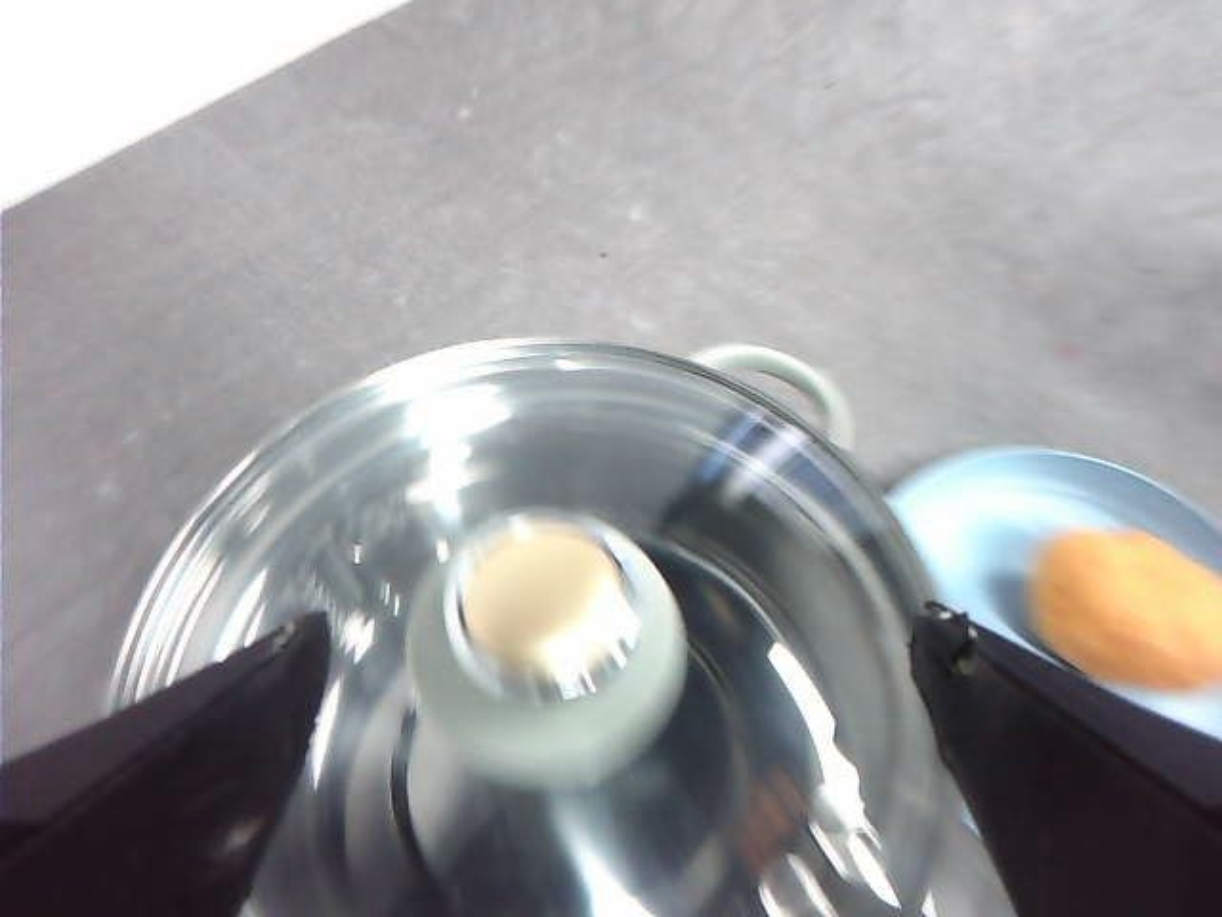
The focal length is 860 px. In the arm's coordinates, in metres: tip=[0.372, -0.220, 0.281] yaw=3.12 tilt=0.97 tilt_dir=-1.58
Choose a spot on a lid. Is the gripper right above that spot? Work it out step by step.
Lid: at (342, 514)
Going straight down, the gripper lands at: (639, 888)
Offset right in the picture: about -0.094 m
Offset up in the picture: about 0.093 m
Picture right, in the arm's axes = (cos(yaw), sin(yaw)) = (cos(3.12), sin(3.12)) = (-1.000, 0.022)
Picture up, in the arm's axes = (-sin(yaw), cos(yaw)) = (-0.022, -1.000)
Move = offset right * picture right + offset up * picture up = -0.094 * (-1.000, 0.022) + 0.093 * (-0.022, -1.000) = (0.092, -0.095) m
Target = tip + move = (0.372, -0.220) + (0.092, -0.095) = (0.464, -0.315) m
Distance to move = sqrt(0.092^2 + (-0.095)^2) = 0.132 m
Lined up (within 0.02 m)? 0.132 >= 0.02, so no
